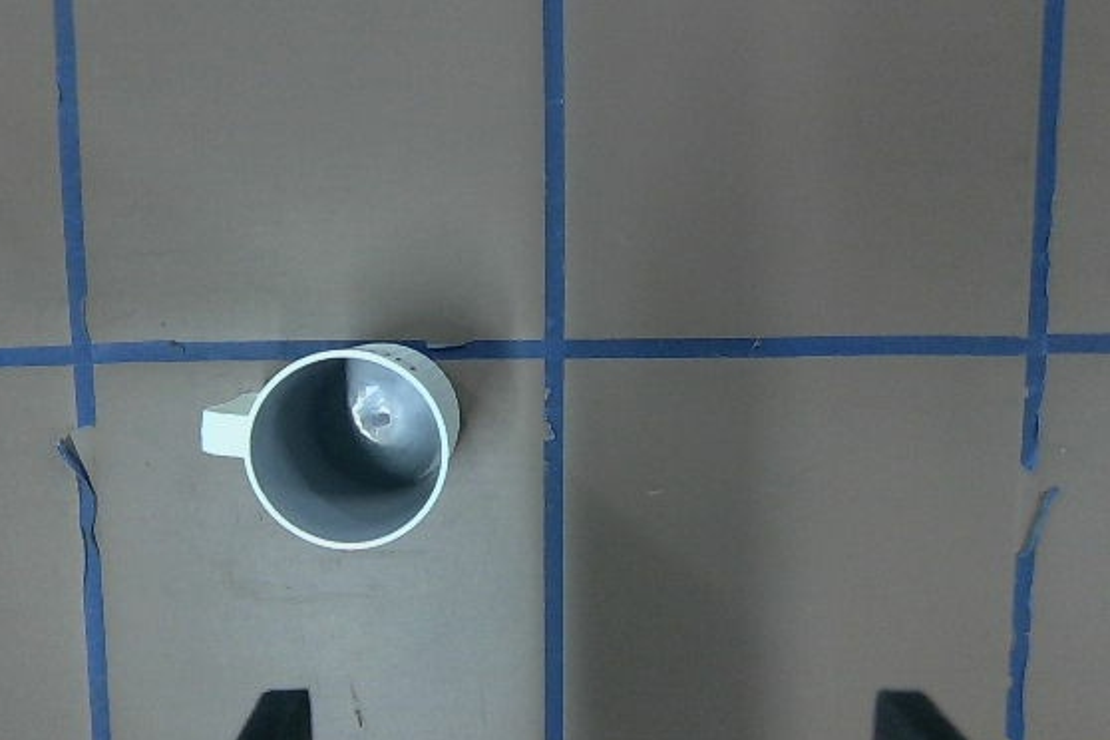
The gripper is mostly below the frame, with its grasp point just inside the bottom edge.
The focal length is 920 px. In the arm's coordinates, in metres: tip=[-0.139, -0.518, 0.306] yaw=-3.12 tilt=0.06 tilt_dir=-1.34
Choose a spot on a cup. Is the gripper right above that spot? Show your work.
Cup: at (343, 440)
Going straight down, the gripper lands at: (552, 464)
Gap right in the image ≈ -0.106 m
Gap up in the image ≈ 0.014 m
Image right, in the arm's axes = (cos(yaw), sin(yaw)) = (cos(-3.12), sin(-3.12)) = (-1.000, -0.022)
Image up, in the arm's axes = (-sin(yaw), cos(yaw)) = (0.022, -1.000)
Move = gap right × image right + gap up × image up = -0.106 × (-1.000, -0.022) + 0.014 × (0.022, -1.000) = (0.106, -0.012) m
New position = tip + move = (-0.139, -0.518) + (0.106, -0.012) = (-0.033, -0.530) m
Length of the move = √(0.106² + (-0.012)²) = 0.107 m
Lined up (within 0.02 m)? 0.107 ≥ 0.02, so no
